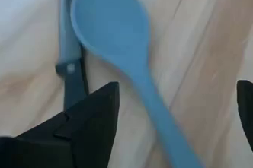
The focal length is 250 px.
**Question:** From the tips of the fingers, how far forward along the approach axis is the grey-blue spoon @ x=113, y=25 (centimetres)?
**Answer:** Around 8.8 centimetres.

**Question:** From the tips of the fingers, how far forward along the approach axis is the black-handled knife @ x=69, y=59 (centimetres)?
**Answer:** Around 7.3 centimetres.

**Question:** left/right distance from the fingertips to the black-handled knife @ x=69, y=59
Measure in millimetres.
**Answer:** Left: 77 millimetres.

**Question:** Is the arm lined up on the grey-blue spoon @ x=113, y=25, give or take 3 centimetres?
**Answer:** Nope.

